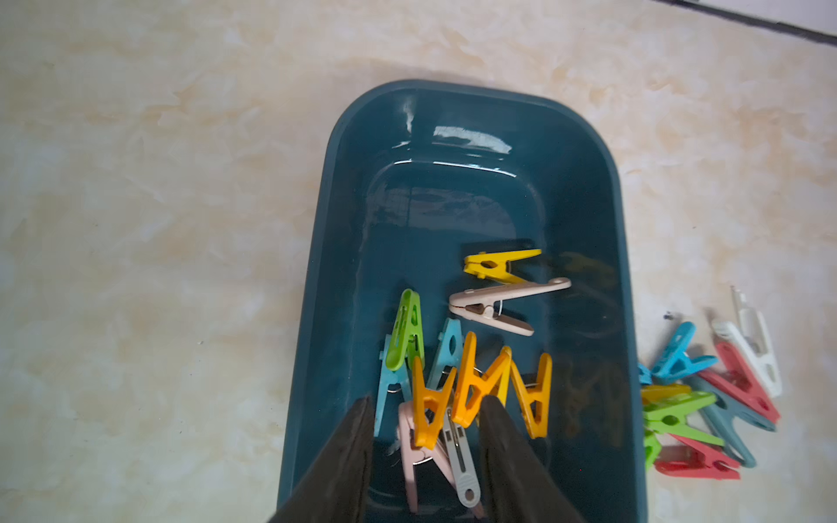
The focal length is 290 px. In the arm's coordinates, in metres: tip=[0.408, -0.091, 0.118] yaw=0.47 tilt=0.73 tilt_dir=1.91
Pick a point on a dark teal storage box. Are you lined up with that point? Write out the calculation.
Dark teal storage box: at (452, 204)
Spot straight below the gripper: (404, 379)
Gap right in the picture ≈ 0.034 m
Gap up in the picture ≈ 0.111 m
Picture right, in the arm's axes = (cos(yaw), sin(yaw)) = (cos(0.47), sin(0.47)) = (0.892, 0.453)
Picture up, in the arm's axes = (-sin(yaw), cos(yaw)) = (-0.453, 0.892)
Move = gap right * picture right + gap up * picture up = 0.034 * (0.892, 0.453) + 0.111 * (-0.453, 0.892) = (-0.020, 0.114) m
Goal = tip + move = (0.408, -0.091) + (-0.020, 0.114) = (0.388, 0.023) m
Length of the move = sqrt((-0.020)^2 + 0.114^2) = 0.116 m
Lined up (within 0.02 m)? 0.116 >= 0.02, so no
